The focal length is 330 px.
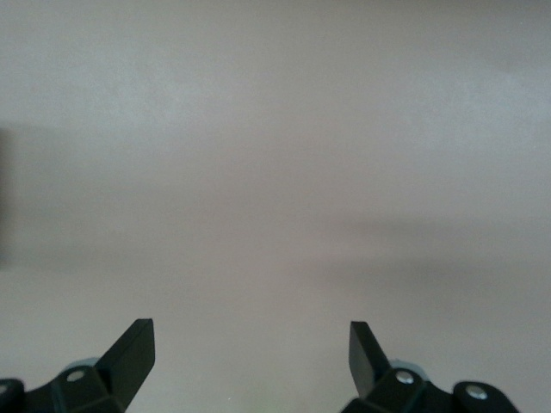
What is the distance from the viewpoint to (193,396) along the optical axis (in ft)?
2.082

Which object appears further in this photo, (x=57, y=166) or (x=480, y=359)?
(x=480, y=359)

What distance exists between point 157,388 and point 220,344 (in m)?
0.157

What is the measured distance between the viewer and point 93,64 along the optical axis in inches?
20.74

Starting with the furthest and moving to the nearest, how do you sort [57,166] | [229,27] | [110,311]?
[110,311] > [57,166] > [229,27]

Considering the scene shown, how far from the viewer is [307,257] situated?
0.582m

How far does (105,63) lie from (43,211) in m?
0.274

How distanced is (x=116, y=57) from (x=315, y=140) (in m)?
0.344

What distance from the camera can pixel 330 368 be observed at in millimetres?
622

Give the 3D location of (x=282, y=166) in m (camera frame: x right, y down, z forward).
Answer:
(0.008, -0.069, 0.554)

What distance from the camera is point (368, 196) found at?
562 mm

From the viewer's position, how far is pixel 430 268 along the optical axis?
0.584 m

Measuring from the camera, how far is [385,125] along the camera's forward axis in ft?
1.776

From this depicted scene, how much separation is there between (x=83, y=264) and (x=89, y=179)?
15.4 cm

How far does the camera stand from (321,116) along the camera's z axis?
1.769 feet

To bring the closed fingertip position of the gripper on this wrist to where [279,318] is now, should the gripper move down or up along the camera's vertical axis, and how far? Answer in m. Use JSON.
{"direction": "down", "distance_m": 0.142}

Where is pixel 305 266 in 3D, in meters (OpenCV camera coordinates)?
(0.048, 0.103, 0.585)

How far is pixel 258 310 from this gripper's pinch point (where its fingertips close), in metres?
0.455

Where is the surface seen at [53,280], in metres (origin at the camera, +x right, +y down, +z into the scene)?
(-0.402, 0.132, 0.593)

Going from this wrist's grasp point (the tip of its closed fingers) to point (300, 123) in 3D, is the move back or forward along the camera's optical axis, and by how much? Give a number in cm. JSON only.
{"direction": "forward", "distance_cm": 37.8}

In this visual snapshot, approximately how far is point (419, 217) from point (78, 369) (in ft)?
1.814

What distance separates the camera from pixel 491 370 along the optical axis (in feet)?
2.033

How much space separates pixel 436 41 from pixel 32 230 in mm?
743

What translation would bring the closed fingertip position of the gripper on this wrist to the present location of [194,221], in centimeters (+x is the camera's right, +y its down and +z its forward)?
(-13.2, -3.6, 40.8)

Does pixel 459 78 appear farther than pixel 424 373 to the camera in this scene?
No

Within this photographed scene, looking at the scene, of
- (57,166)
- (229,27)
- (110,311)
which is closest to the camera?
(229,27)

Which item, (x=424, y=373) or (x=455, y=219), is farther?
(x=424, y=373)
